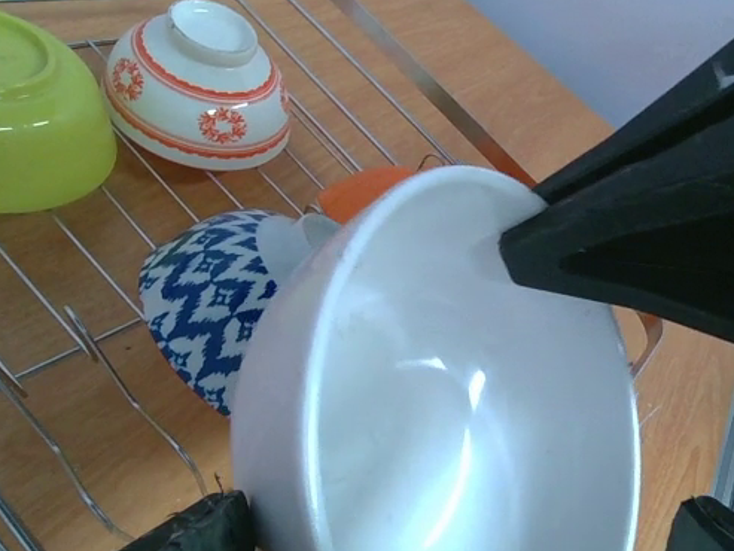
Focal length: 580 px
Width-wise, the white bowl at pixel (194, 88) comes in at 9.7 centimeters.
Of the white bowl at pixel (194, 88) and the patterned bowl at pixel (207, 282), nearest the camera position is the patterned bowl.
The camera sees the lime green bowl at pixel (48, 131) at a depth of 27.9 centimeters.
